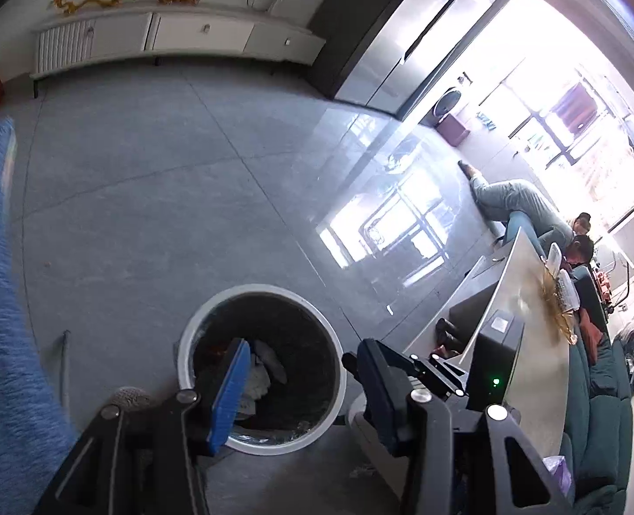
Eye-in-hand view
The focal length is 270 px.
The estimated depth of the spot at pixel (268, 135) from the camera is 107.1 cm.
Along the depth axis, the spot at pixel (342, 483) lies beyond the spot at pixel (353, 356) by 25.8 cm.
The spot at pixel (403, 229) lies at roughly 118.3 cm from the camera.
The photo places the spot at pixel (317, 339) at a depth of 41.9 cm.
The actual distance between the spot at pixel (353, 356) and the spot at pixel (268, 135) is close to 106.9 cm.
